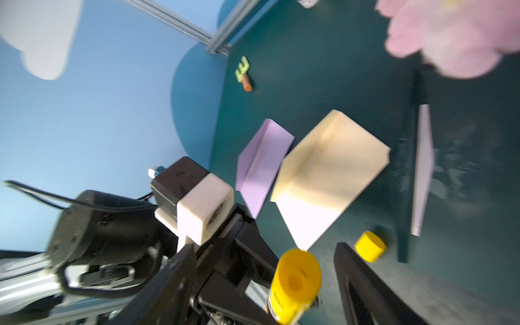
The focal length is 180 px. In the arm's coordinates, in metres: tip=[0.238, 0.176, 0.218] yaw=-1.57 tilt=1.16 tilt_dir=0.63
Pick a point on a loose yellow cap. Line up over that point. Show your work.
Loose yellow cap: pixel (370, 250)
Where the gripper would land: (301, 253)
Gap right in the image ≈ -0.040 m (as if seen from straight overhead; perspective puts the point's pixel right of the landing spot)
Gap up in the image ≈ -0.011 m
Image right, in the arm's axes = (cos(yaw), sin(yaw)) = (cos(-1.57), sin(-1.57)) = (0.001, -1.000)
Image up, in the arm's axes = (-sin(yaw), cos(yaw)) = (1.000, 0.001)
Move = gap right × image right + gap up × image up = -0.040 × (0.001, -1.000) + (-0.011) × (1.000, 0.001) = (-0.011, 0.040) m
New position = tip + move = (0.238, 0.176) + (-0.011, 0.040) = (0.227, 0.216) m
Length of the move = √((-0.011)² + 0.040²) = 0.041 m
Lined up to begin with (within 0.02 m)? 0.041 ≥ 0.02, so no
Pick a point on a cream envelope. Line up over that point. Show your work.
Cream envelope: pixel (329, 174)
Where the gripper would land: (301, 253)
Gap right in the image ≈ -0.093 m (as if seen from straight overhead; perspective puts the point's pixel right of the landing spot)
Gap up in the image ≈ 0.094 m
Image right, in the arm's axes = (cos(yaw), sin(yaw)) = (cos(-1.57), sin(-1.57)) = (0.001, -1.000)
Image up, in the arm's axes = (-sin(yaw), cos(yaw)) = (1.000, 0.001)
Move = gap right × image right + gap up × image up = -0.093 × (0.001, -1.000) + 0.094 × (1.000, 0.001) = (0.094, 0.093) m
New position = tip + move = (0.238, 0.176) + (0.094, 0.093) = (0.332, 0.269) m
Length of the move = √(0.094² + 0.093²) = 0.132 m
Lined up to begin with (within 0.02 m)? 0.132 ≥ 0.02, so no
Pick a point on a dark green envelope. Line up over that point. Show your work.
Dark green envelope: pixel (405, 169)
Where the gripper would land: (301, 253)
Gap right in the image ≈ 0.012 m
Gap up in the image ≈ 0.079 m
Image right, in the arm's axes = (cos(yaw), sin(yaw)) = (cos(-1.57), sin(-1.57)) = (0.001, -1.000)
Image up, in the arm's axes = (-sin(yaw), cos(yaw)) = (1.000, 0.001)
Move = gap right × image right + gap up × image up = 0.012 × (0.001, -1.000) + 0.079 × (1.000, 0.001) = (0.079, -0.012) m
New position = tip + move = (0.238, 0.176) + (0.079, -0.012) = (0.317, 0.164) m
Length of the move = √(0.079² + (-0.012)²) = 0.080 m
Lined up to begin with (within 0.02 m)? 0.080 ≥ 0.02, so no
